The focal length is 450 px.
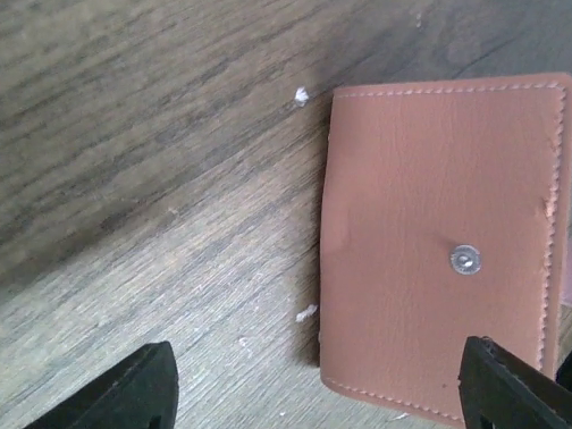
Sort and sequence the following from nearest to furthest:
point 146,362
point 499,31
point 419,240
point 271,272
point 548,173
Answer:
point 146,362 → point 548,173 → point 419,240 → point 271,272 → point 499,31

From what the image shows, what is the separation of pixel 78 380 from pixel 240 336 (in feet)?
0.163

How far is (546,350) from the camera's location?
0.387 feet

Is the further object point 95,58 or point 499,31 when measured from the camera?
point 499,31

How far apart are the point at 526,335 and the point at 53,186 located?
13.5cm

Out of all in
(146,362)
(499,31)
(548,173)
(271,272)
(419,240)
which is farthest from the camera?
(499,31)

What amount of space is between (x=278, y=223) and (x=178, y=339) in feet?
0.163

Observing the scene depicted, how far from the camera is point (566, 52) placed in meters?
0.220

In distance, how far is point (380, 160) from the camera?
0.456 ft

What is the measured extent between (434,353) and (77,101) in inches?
4.94

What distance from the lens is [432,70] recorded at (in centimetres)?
17.8

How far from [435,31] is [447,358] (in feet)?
0.415

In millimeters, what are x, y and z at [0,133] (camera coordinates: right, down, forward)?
(-71, -20, 114)

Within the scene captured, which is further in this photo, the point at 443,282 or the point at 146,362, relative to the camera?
the point at 443,282

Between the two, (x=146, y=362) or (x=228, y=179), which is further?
(x=228, y=179)

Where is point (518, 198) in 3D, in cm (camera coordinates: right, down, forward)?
(6.3, -0.4, 11.7)

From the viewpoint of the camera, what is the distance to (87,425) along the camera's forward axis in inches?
2.55

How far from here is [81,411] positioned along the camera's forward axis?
0.218 feet

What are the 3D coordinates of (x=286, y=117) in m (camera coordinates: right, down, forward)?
(0.000, -0.033, 0.150)

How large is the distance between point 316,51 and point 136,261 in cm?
9.0

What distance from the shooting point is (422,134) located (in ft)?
0.430

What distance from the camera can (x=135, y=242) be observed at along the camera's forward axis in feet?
0.438

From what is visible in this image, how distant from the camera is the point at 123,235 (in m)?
0.131
